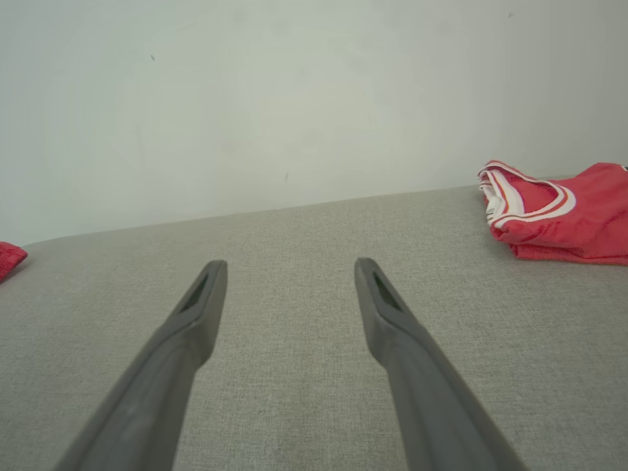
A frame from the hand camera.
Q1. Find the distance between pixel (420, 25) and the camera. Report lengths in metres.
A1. The camera is 0.512 m from pixel (420, 25).

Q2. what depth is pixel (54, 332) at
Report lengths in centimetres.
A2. 29.7 cm or so.

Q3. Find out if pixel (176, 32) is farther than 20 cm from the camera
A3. yes

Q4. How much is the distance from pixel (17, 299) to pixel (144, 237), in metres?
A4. Looks like 0.168 m.

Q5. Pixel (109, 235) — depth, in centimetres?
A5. Roughly 50.6 cm.

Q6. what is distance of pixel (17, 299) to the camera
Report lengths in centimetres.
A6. 37.0 cm from the camera.

